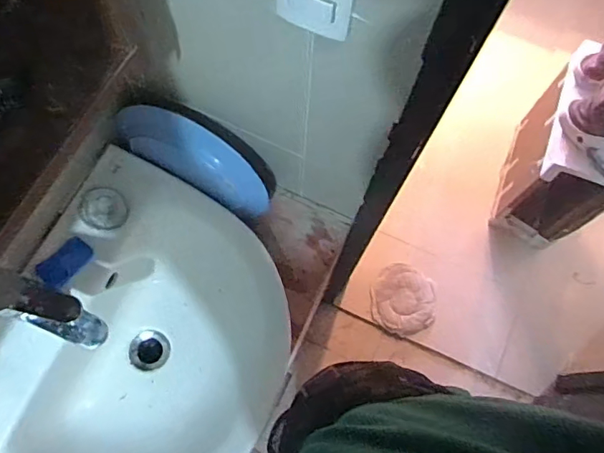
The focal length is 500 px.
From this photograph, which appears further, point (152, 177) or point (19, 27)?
point (152, 177)

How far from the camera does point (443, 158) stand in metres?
1.782

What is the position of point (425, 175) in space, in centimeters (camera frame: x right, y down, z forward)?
(43.1, -17.6, 174.3)

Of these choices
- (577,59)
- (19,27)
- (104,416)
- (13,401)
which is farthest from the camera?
(577,59)

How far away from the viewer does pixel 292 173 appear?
76.7 centimetres

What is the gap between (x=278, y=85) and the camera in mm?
582

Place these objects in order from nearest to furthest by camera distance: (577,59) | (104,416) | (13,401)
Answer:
1. (13,401)
2. (104,416)
3. (577,59)

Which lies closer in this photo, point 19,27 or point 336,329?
point 19,27

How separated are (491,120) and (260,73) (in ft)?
4.400

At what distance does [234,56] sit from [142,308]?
42.1cm

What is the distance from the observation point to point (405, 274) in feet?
4.634

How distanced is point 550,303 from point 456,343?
10.84 inches

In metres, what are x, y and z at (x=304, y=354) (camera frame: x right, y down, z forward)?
(0.005, 0.335, 1.315)

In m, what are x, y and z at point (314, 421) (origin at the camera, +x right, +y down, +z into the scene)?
(0.015, 0.239, 0.614)

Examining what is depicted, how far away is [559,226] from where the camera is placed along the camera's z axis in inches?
50.77

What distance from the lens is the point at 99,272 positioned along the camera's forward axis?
0.706 metres

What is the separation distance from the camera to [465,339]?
4.582 ft

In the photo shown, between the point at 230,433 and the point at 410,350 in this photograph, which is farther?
the point at 410,350

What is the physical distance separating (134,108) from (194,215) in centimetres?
17.4

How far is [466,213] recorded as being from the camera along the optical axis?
168.4 centimetres

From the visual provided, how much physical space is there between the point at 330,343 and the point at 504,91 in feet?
3.411

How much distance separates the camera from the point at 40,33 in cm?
46.7

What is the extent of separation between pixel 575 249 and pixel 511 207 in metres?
0.198
